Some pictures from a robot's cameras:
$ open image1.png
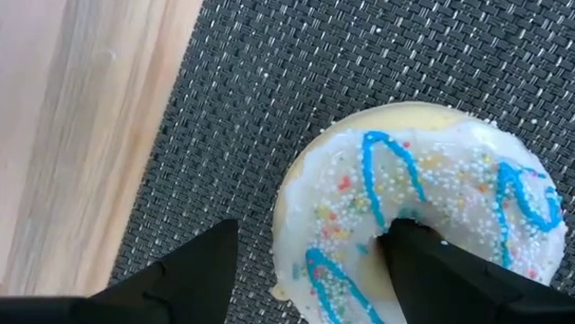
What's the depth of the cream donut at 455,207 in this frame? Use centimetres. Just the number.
9.5
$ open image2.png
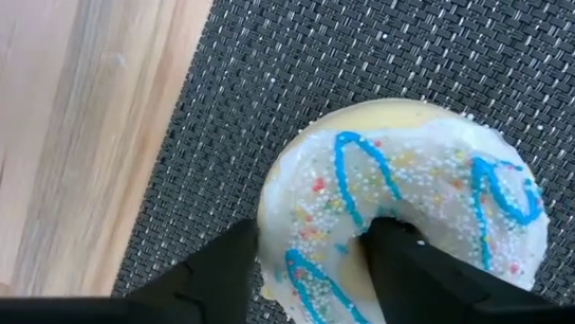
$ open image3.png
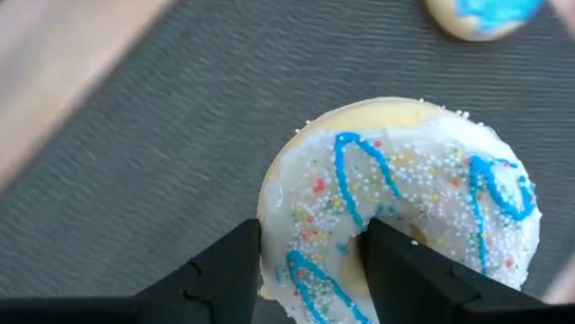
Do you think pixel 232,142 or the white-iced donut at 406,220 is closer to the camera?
white-iced donut at 406,220
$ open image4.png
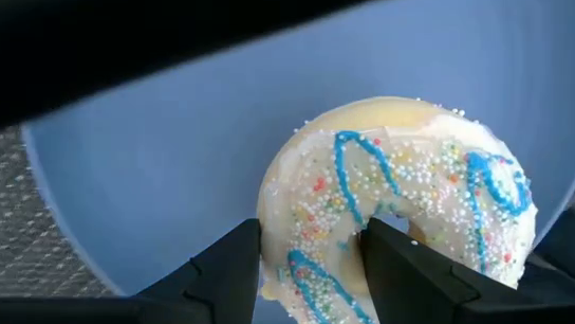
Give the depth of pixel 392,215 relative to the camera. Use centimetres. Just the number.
9.4
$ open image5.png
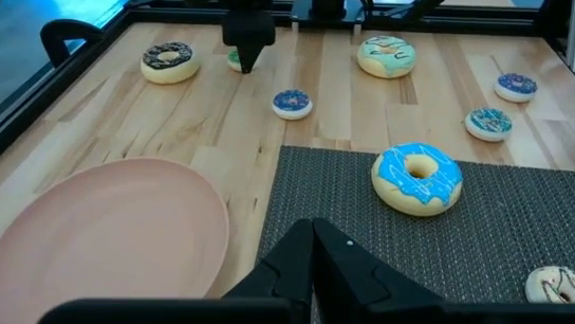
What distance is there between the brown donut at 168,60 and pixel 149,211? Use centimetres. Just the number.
25.3
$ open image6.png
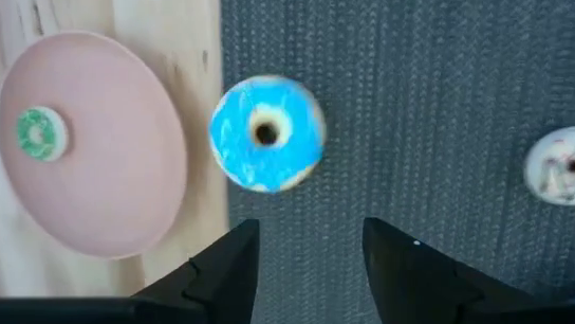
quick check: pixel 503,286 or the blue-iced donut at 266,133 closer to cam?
pixel 503,286
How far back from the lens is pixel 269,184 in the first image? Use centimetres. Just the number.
12.3
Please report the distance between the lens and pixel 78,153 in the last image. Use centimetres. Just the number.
31.0
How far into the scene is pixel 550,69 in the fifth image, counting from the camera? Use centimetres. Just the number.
51.2
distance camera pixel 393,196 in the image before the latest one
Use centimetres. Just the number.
31.2
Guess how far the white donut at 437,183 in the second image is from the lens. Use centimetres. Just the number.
8.9
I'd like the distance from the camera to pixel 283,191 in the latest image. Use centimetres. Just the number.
27.4
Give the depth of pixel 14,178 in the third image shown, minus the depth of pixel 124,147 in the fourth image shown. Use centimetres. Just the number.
6.8
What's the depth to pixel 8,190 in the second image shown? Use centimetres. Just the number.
13.1
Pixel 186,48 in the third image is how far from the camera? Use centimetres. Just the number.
21.2
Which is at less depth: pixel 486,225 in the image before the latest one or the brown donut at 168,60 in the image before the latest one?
pixel 486,225 in the image before the latest one
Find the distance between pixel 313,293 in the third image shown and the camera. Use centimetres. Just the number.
9.9
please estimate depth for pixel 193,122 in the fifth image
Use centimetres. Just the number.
42.8
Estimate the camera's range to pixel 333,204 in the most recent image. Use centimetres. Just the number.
26.6
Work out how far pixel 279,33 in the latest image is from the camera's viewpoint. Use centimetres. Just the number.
25.3
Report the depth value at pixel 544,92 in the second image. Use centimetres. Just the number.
11.2
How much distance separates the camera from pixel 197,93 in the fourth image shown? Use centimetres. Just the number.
13.2
